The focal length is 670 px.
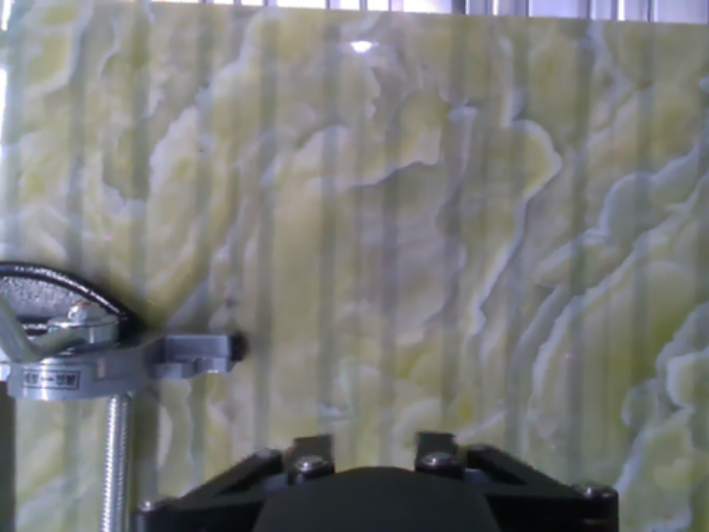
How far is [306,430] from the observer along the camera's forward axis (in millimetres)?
431

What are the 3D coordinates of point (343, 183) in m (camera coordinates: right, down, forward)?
(-0.007, -0.052, 0.426)

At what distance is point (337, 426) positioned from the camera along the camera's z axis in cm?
43.0

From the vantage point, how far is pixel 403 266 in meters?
0.43

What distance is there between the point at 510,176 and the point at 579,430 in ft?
0.55

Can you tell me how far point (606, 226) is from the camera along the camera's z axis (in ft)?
1.38

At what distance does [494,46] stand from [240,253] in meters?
0.21

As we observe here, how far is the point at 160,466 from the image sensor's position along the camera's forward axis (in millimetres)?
435

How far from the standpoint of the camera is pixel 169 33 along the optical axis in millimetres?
427

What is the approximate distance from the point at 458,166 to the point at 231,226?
0.493 feet

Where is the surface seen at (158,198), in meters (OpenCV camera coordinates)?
(-0.124, -0.043, 0.430)

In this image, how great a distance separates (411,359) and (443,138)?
0.14 meters

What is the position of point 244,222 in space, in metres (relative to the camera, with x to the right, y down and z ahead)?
(-0.070, -0.028, 0.429)

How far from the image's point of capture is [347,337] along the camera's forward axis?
42.8 cm

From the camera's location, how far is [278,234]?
42.8 centimetres

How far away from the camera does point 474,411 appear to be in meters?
0.43

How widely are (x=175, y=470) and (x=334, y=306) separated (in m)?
0.15

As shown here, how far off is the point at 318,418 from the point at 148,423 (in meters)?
0.11
